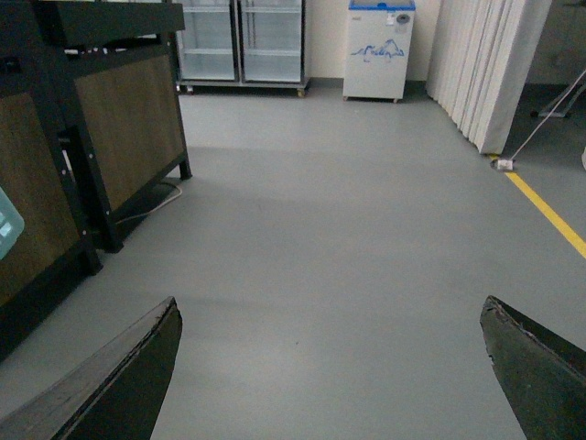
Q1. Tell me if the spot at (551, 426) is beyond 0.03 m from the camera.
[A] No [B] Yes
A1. B

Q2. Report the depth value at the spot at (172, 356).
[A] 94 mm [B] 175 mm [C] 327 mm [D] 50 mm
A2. A

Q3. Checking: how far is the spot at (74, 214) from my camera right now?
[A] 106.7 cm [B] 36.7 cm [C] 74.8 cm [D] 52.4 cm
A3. A

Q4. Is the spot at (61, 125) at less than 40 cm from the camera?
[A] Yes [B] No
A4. B

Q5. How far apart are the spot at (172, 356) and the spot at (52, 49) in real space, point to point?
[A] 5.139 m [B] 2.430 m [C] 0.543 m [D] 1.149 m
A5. D

